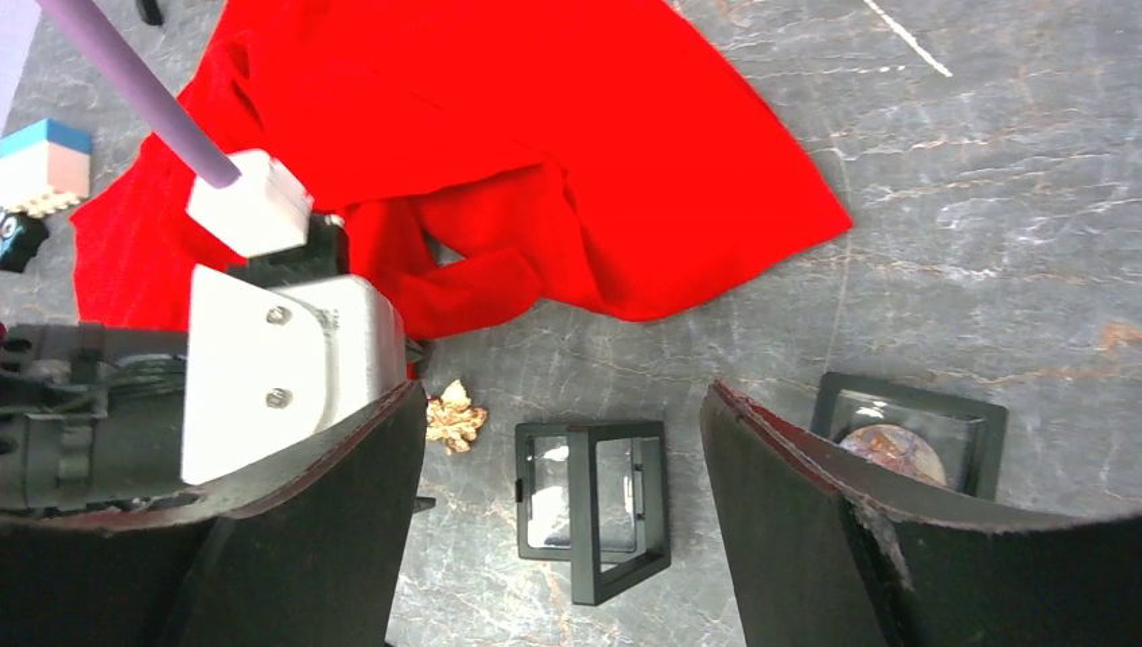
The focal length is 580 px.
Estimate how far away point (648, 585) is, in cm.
28.6
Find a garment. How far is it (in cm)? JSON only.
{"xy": [540, 131], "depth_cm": 33.0}
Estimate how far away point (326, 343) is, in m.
0.13
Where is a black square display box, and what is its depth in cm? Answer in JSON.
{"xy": [593, 502], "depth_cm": 22.8}
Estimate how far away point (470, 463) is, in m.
0.33
